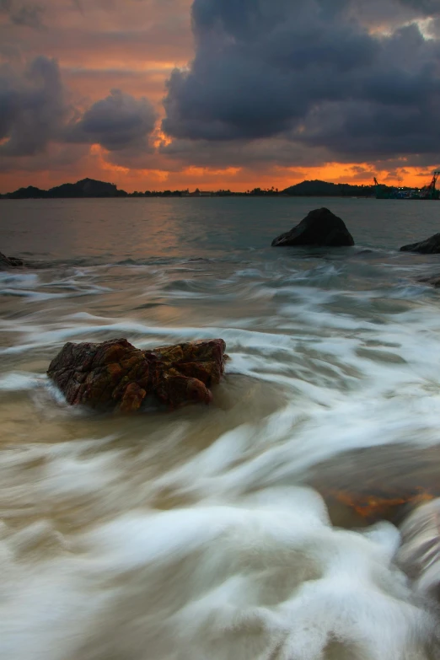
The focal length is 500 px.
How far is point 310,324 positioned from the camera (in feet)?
28.3

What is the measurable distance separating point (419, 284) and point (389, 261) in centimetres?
523

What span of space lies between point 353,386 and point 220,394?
1595 mm

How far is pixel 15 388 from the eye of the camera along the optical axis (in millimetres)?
5234

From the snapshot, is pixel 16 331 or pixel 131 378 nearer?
pixel 131 378

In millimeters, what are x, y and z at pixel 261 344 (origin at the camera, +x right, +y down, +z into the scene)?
(587, 201, 6965)

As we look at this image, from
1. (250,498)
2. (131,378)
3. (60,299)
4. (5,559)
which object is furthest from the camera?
(60,299)

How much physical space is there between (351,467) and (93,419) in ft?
7.23

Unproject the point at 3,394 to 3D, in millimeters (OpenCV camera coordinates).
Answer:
(-2203, 661, 5047)

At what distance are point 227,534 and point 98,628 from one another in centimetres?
88

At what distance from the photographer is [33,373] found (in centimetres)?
573

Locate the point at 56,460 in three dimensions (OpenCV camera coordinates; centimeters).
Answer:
(-126, 101, 382)

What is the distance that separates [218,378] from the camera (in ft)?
16.4

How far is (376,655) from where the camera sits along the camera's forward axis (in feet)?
6.73

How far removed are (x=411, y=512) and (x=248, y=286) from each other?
1036cm

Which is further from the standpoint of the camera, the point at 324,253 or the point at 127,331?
the point at 324,253

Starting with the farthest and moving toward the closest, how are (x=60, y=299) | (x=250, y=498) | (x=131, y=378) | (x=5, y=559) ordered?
(x=60, y=299) → (x=131, y=378) → (x=250, y=498) → (x=5, y=559)

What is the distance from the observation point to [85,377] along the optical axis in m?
4.68

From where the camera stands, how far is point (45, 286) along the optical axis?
13.2 metres

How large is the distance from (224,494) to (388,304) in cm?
767

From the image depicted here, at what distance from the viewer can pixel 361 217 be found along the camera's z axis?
2063 inches

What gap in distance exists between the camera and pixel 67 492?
3.50 metres

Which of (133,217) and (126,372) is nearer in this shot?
(126,372)
